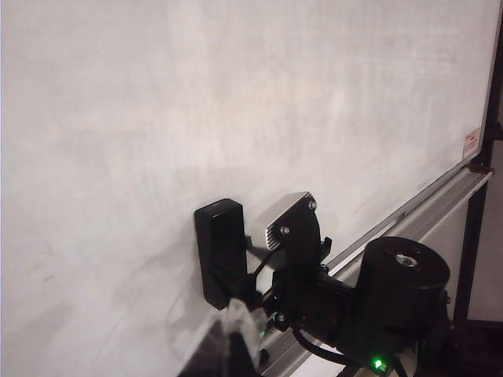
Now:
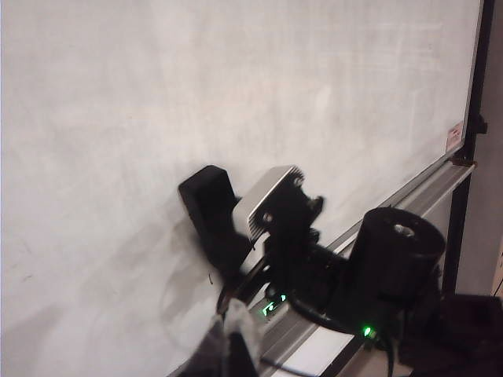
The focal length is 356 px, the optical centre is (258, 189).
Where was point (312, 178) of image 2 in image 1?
[326, 185]
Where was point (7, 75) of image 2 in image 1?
[34, 80]
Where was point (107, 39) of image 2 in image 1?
[131, 46]
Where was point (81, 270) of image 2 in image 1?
[100, 272]
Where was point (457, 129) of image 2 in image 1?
[474, 135]
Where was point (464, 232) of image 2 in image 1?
[479, 240]
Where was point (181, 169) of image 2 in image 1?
[199, 173]
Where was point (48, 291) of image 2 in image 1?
[68, 292]
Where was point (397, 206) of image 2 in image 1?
[411, 214]
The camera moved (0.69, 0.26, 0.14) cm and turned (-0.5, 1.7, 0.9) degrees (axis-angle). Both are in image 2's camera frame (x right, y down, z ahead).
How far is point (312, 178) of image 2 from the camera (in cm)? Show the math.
In image 1: (326, 185)
Lens distortion: small
With the camera's turn undone = (326, 185) rotated by (0.5, -1.7, -0.9) degrees = (315, 181)
Shift in x = 315 - 312 = 3 px, too small to triangulate
Depth ≈ 52.1 cm
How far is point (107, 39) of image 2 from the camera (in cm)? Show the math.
In image 1: (131, 46)
Lens distortion: small
With the camera's turn undone = (131, 46) rotated by (0.5, -1.7, -0.9) degrees = (116, 43)
Shift in x = 116 - 107 = 9 px, too small to triangulate
Depth ≈ 28.3 cm
